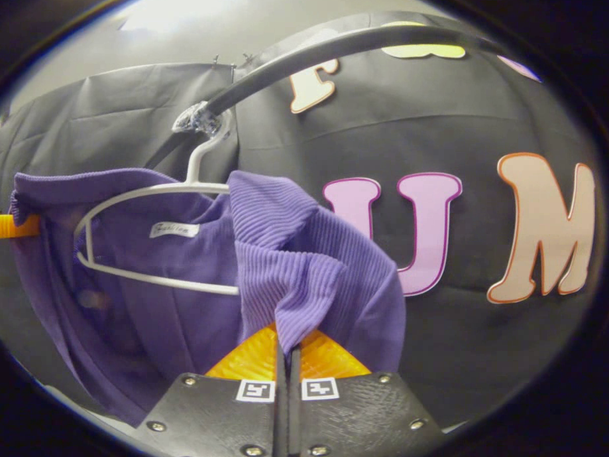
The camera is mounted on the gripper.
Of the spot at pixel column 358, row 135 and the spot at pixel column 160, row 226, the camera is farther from the spot at pixel column 358, row 135.
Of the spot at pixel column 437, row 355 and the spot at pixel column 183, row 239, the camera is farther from the spot at pixel column 437, row 355.
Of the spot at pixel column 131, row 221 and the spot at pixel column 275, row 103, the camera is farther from the spot at pixel column 275, row 103.
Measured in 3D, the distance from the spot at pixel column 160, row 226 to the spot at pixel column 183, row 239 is 0.03 metres.
